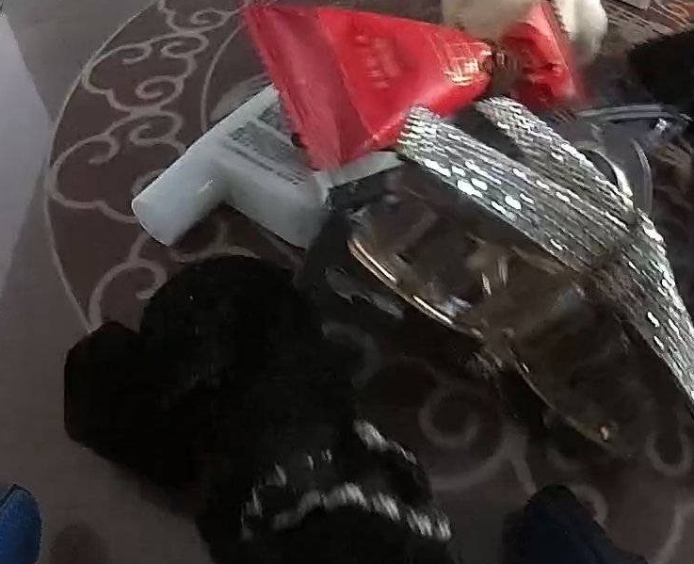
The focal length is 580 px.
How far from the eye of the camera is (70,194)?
0.166 metres

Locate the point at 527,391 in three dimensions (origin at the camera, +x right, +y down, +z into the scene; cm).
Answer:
(4.2, 2.5, 12.8)

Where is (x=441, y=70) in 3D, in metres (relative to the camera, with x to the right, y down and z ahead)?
(0.024, -0.053, 0.138)

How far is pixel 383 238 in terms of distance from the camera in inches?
4.25

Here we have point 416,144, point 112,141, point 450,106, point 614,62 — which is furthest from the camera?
point 614,62

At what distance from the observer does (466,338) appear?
4.49 inches

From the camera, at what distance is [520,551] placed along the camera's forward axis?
0.110 m

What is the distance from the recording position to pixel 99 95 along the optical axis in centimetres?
19.6

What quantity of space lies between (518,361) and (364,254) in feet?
0.125

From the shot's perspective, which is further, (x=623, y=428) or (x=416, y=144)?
(x=623, y=428)

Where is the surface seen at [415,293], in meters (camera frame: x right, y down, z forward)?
(0.013, 0.002, 0.111)

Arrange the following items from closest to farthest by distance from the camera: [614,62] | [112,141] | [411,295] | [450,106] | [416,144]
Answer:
[416,144], [411,295], [450,106], [112,141], [614,62]

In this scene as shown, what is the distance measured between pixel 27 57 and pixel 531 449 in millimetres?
248

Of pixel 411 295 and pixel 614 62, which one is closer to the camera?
pixel 411 295

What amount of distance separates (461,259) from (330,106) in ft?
0.159

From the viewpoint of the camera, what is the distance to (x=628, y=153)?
125 mm

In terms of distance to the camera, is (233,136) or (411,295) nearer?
(411,295)

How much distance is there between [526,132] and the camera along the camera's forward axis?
9.7cm

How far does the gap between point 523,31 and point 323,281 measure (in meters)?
0.109

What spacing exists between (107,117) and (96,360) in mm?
117

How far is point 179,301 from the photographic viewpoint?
0.345 feet

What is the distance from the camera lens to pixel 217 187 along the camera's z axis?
15.1 cm

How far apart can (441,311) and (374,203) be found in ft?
0.081
